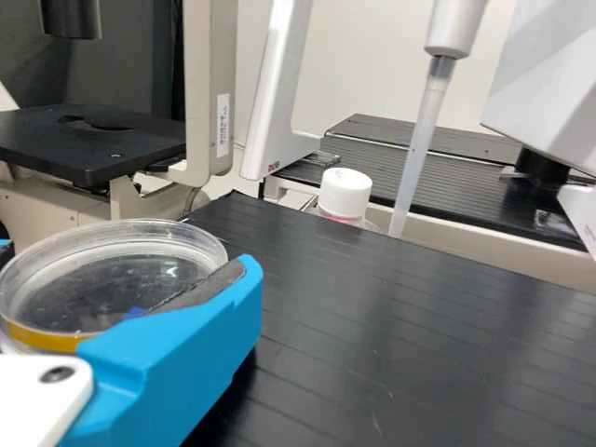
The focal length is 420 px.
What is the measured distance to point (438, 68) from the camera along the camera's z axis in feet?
1.024

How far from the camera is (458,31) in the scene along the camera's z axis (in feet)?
0.967

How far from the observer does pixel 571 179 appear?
1.627 ft

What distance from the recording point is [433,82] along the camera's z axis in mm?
316

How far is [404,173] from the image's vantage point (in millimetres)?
335

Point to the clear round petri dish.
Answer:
[113, 237]

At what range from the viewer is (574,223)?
1.112 ft
